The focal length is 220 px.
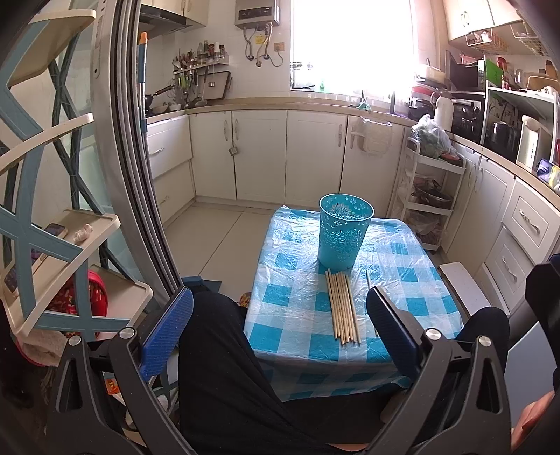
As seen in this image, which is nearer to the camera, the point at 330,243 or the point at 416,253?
the point at 330,243

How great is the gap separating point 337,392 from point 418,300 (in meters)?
0.313

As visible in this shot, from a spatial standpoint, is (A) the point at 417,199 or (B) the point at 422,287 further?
(A) the point at 417,199

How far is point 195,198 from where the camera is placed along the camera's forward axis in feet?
5.558

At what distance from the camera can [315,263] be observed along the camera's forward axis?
547 mm

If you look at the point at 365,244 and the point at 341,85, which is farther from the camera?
the point at 341,85

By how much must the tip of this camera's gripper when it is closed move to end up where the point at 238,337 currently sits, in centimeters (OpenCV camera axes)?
(-6.7, 15.3, 20.0)

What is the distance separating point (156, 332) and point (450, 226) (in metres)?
1.477

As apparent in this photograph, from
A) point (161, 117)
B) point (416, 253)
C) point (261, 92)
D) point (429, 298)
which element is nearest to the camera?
point (429, 298)

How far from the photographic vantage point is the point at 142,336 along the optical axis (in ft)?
0.218

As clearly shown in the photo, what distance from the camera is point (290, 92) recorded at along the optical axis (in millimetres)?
1555

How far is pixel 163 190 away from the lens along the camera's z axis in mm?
1262

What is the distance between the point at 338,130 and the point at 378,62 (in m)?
0.922

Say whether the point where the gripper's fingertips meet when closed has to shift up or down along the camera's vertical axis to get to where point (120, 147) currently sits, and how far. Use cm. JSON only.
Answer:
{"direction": "up", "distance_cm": 18.2}

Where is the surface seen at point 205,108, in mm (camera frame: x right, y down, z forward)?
(-495, -811, 1255)

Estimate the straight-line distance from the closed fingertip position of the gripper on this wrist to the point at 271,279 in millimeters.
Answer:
375

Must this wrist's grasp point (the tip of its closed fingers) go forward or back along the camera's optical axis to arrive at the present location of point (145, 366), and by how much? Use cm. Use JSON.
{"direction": "back", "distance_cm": 7.5}

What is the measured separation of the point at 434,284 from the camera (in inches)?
17.62

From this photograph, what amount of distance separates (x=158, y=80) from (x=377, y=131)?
1.903 metres

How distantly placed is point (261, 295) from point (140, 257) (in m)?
0.289

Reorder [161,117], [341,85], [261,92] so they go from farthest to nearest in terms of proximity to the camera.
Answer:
[261,92] > [341,85] > [161,117]

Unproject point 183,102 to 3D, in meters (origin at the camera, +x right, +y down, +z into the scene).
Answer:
(-0.858, -1.135, 1.583)

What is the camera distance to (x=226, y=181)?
1541mm

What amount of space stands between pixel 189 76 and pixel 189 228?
4.455 ft

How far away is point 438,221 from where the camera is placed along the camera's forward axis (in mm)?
1116

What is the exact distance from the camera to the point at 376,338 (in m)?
0.351

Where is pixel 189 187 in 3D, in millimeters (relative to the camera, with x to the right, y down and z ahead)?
(-695, -311, 1559)
